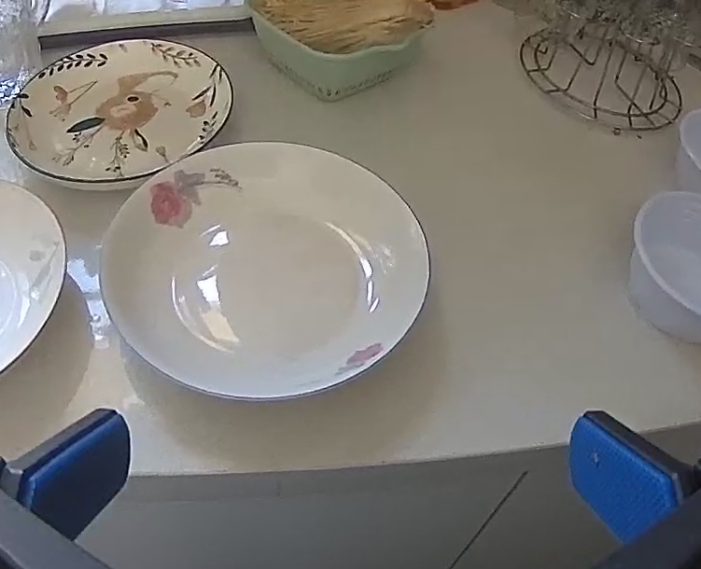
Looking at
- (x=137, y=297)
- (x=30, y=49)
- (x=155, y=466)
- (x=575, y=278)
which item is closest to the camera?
(x=155, y=466)

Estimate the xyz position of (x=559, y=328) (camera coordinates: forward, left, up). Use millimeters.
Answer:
(448, -138, -30)

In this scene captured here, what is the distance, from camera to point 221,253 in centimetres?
45.8

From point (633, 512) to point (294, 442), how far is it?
0.944 feet

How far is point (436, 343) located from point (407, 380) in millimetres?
34

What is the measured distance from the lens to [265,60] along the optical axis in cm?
60.6

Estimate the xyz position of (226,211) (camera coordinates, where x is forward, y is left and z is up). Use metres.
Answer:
(0.480, 0.086, 0.051)

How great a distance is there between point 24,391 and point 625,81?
0.598 metres

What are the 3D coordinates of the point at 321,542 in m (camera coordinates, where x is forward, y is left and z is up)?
(0.459, 0.020, -0.178)

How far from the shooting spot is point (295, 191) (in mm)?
485

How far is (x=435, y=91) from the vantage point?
0.599m

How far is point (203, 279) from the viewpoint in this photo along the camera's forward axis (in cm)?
44.4

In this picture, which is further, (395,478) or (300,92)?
(300,92)

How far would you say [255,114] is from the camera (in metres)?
0.559

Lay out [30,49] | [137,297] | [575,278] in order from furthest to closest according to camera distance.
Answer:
[30,49] → [575,278] → [137,297]

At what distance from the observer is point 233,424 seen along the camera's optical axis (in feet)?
1.269

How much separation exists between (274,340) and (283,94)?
0.251m

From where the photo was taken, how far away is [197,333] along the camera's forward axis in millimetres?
418

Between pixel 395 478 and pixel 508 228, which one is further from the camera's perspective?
pixel 508 228

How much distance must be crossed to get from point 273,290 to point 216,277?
1.53 inches

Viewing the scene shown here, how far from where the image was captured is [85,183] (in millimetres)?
476

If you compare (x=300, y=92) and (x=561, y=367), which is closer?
(x=561, y=367)

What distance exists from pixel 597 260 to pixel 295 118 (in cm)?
26.4
